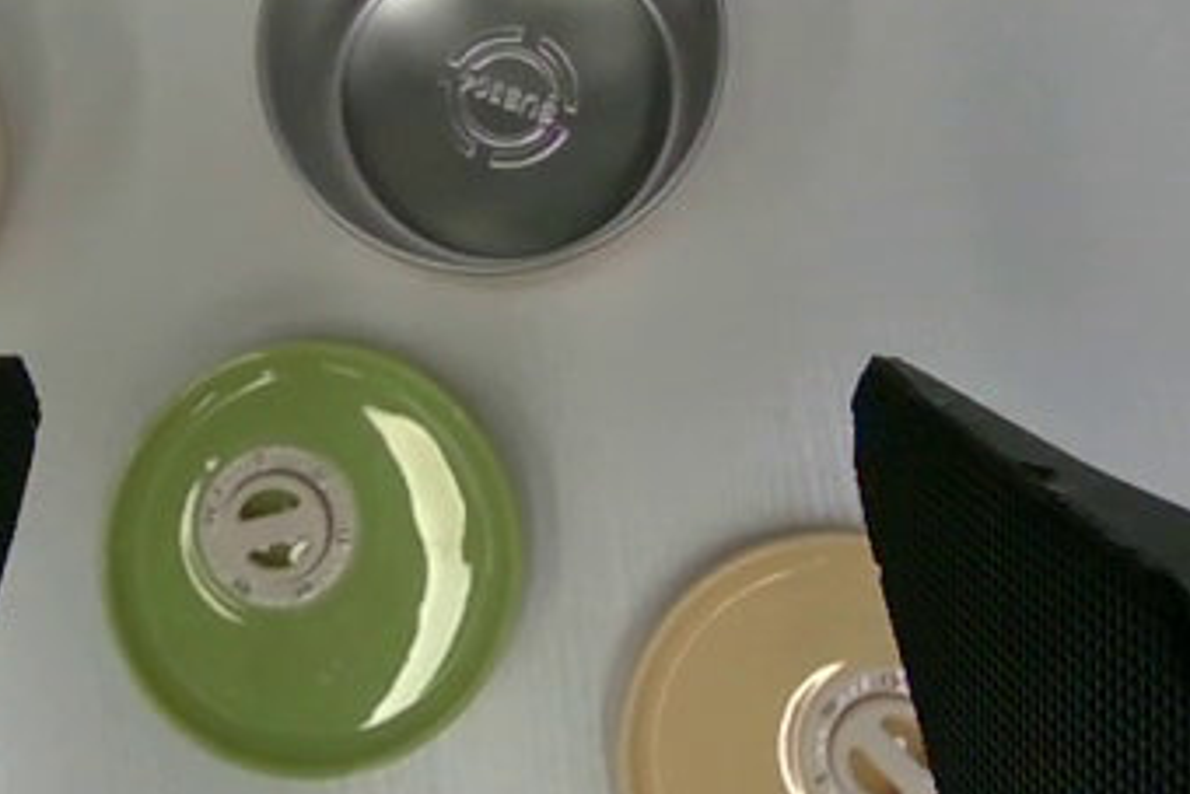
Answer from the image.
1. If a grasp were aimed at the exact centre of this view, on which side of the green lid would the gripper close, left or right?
right
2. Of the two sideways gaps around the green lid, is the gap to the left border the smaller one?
yes
